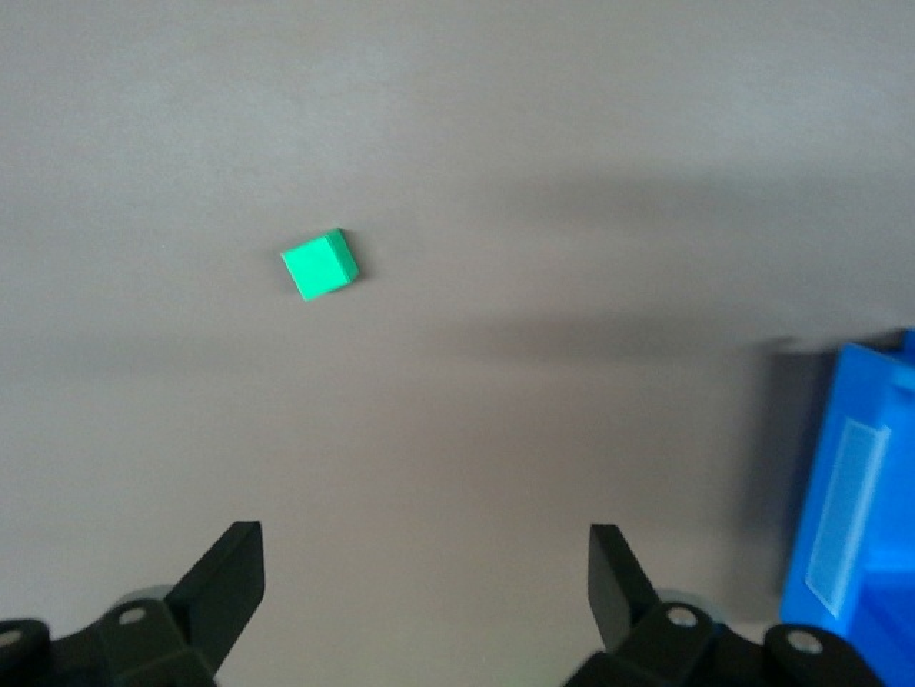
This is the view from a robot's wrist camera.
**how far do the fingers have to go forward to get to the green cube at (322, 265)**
Estimated 203 mm.

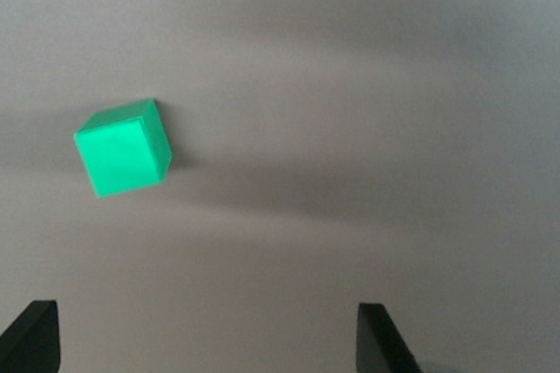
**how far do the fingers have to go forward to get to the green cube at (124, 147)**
Estimated 72 mm.

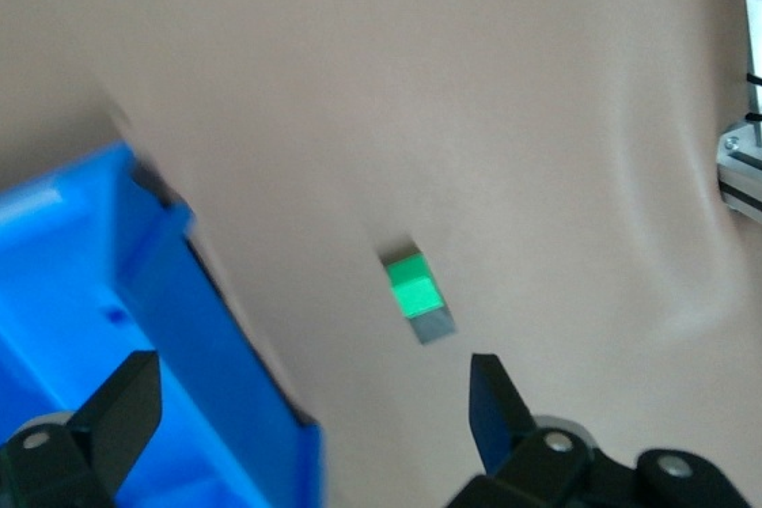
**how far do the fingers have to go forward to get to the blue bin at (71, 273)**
Estimated 298 mm.

